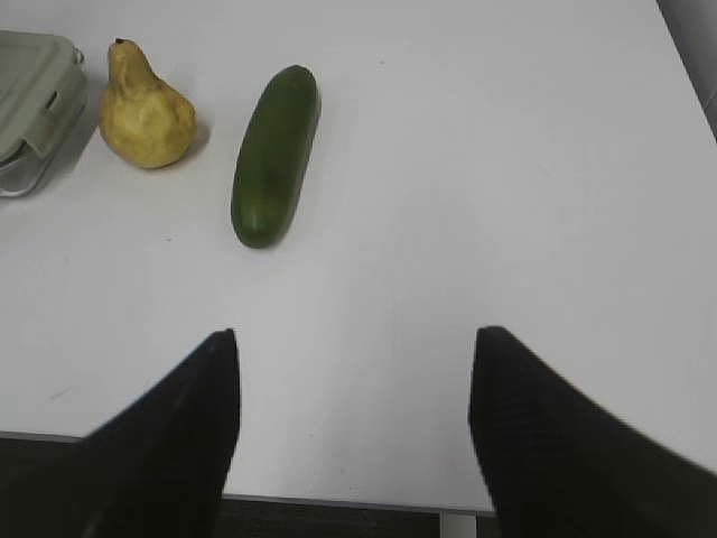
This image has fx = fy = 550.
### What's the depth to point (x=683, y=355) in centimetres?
36.5 cm.

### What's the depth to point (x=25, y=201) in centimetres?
42.5 cm.

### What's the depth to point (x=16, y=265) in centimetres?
39.4 cm.

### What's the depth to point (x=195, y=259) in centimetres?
40.1 cm.

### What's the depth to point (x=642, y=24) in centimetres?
57.1 cm.

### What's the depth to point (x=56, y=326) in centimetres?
36.8 cm.

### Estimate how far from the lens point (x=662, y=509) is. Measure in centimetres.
6.0 cm.

